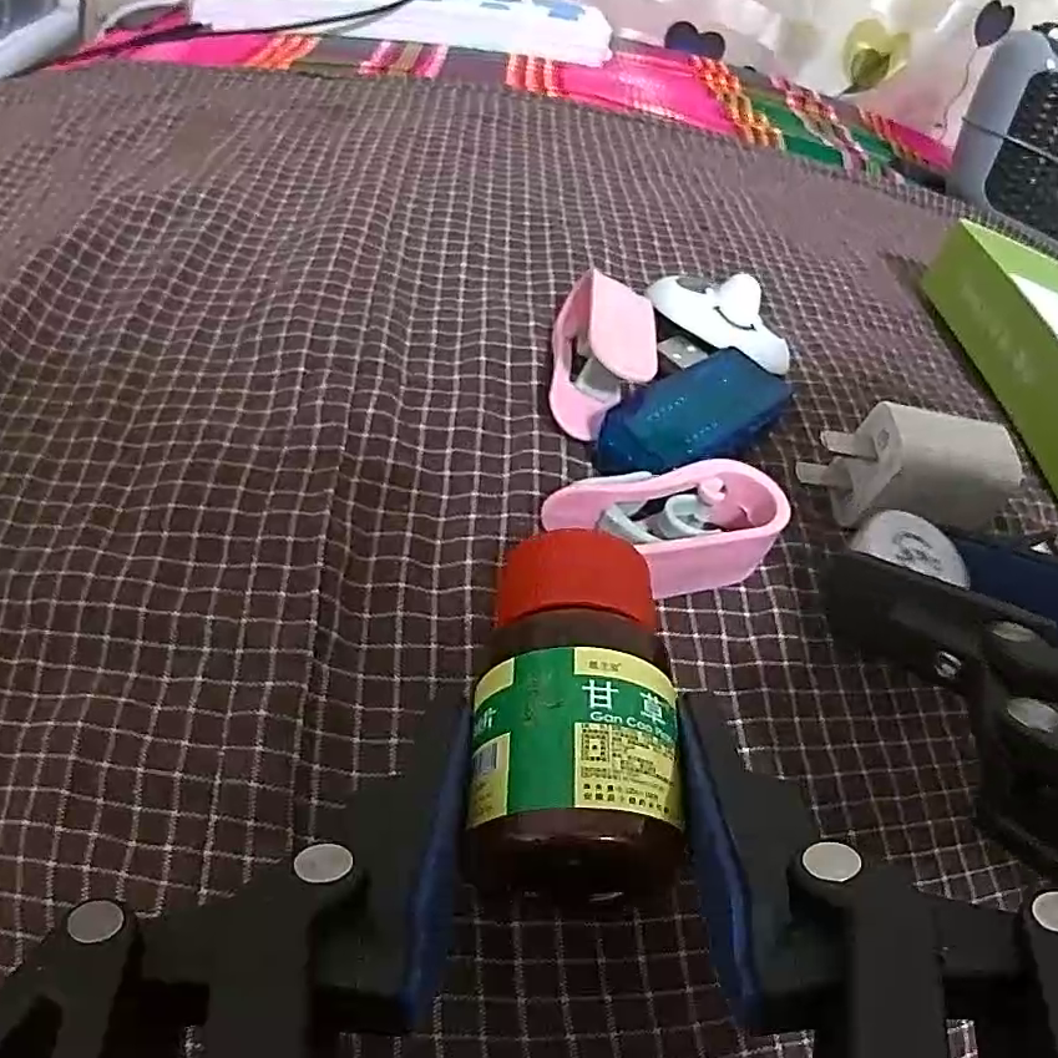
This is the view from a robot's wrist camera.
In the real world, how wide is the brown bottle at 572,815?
~0.028 meters.
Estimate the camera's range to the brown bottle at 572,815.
~0.088 meters.
